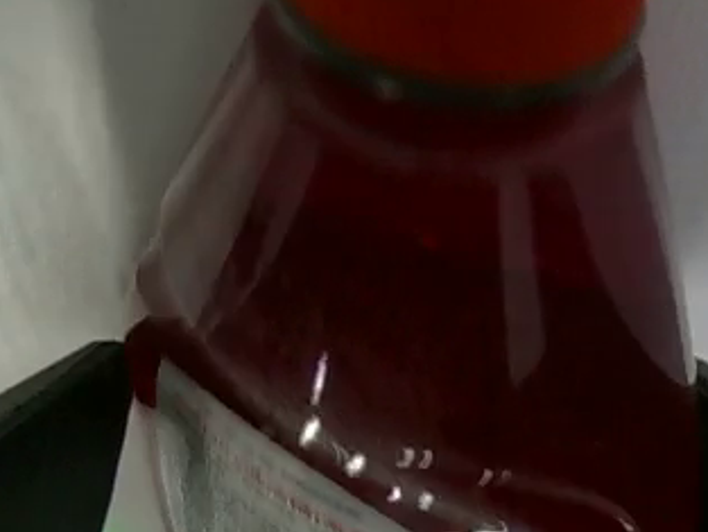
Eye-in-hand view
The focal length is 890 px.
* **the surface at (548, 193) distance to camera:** 9.2cm
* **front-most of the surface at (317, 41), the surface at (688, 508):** The surface at (317, 41)
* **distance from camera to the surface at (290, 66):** 9.4cm
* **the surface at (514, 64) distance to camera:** 8.5cm
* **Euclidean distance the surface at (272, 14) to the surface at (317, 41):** 1.6cm
